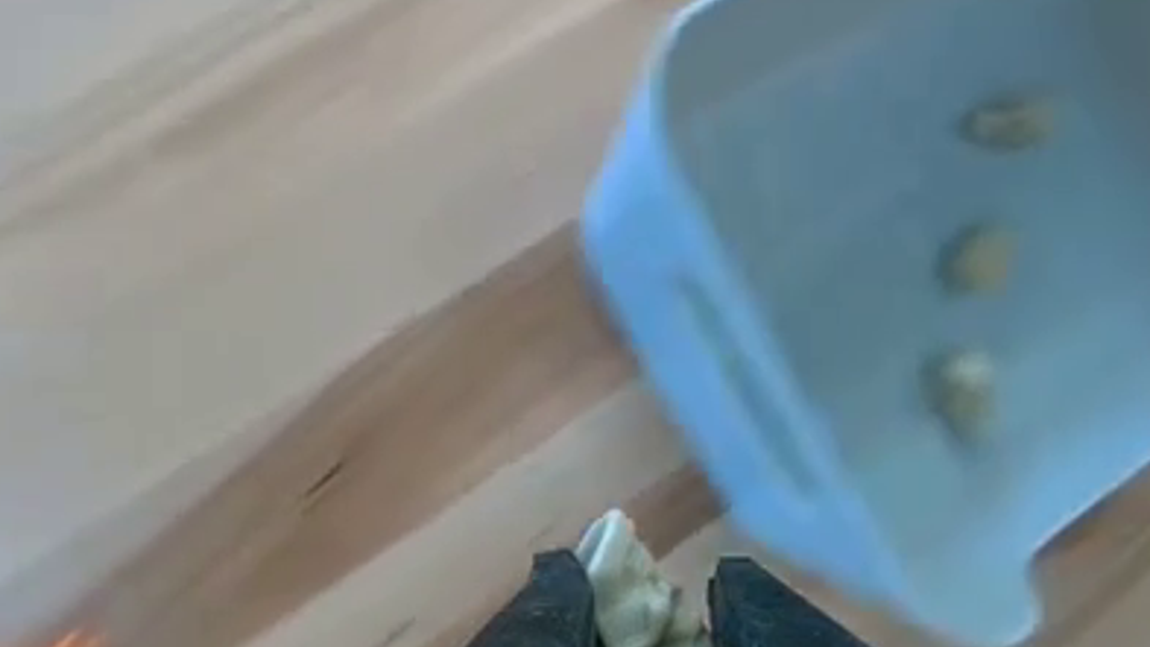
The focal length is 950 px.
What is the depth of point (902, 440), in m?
0.27
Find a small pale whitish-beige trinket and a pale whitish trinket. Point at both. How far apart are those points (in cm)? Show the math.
Small pale whitish-beige trinket: at (961, 376), depth ≈ 27.5 cm
Pale whitish trinket: at (1008, 124), depth ≈ 28.0 cm
Gap across the image ≈ 7.7 cm
Depth gap = 28.0 − 27.5 = 0.5 cm
Straight-line distance = √(gap across the image² + depth gap²) = √(7.7² + 0.5²) = 7.7 cm
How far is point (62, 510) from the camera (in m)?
0.22
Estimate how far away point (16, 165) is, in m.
0.22
